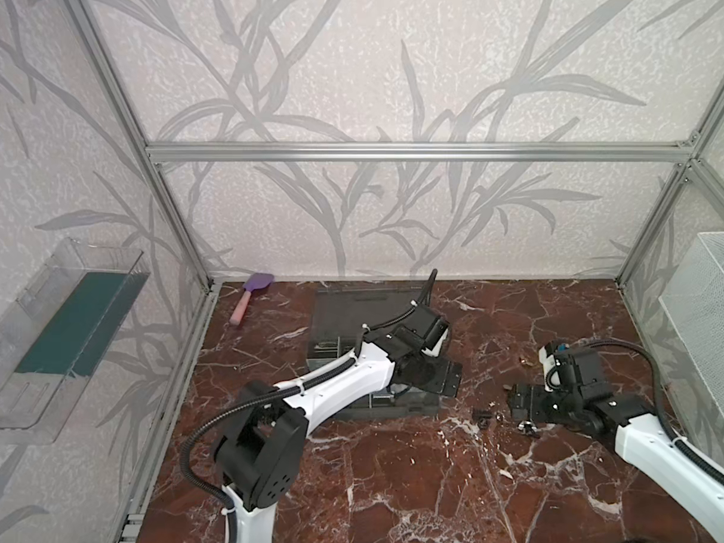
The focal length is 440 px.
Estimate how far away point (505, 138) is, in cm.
97.4
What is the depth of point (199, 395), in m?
1.011
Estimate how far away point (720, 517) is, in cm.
45.4
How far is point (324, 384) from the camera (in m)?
0.554
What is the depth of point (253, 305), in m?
1.184
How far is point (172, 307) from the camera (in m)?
1.129
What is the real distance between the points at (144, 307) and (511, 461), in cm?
87.9
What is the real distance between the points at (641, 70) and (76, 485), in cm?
132.2
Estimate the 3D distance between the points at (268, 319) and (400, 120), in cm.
59.0
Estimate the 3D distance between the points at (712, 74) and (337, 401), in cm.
96.1
